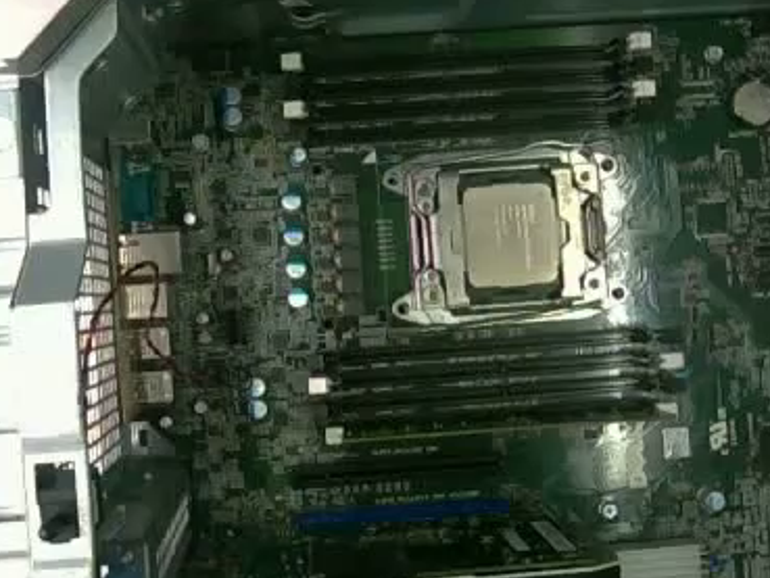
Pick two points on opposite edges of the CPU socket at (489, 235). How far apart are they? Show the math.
Actual size ≈ 8.3 cm
Edge pixels: (412, 240), (604, 229)
Apparent size = √((604 - 412)² + (240 - 229)²) = 192 px
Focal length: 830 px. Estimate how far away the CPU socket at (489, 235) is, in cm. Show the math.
Depth = focal length × actual size / apparent size = 830 × 8.3 / 192 = 35.9 cm
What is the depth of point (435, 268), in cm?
35.3
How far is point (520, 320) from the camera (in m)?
0.356
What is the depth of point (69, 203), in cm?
22.1
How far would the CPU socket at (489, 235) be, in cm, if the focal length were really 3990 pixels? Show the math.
Depth = focal length × actual size / apparent size = 3990 × 8.3 / 192 = 172.5 cm
